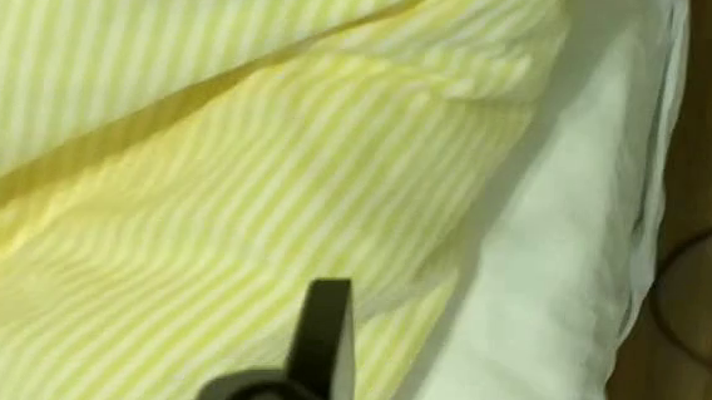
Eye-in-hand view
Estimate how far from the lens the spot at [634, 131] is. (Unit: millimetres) Approx. 434 mm.
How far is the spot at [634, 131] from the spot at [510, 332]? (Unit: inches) Approx. 4.5 in.
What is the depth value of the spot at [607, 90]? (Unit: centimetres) Approx. 41.0 cm.
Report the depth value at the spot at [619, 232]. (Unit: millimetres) Approx. 439 mm.
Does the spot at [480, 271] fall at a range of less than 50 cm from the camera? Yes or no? Yes.
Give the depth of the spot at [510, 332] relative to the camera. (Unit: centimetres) Approx. 41.2 cm.
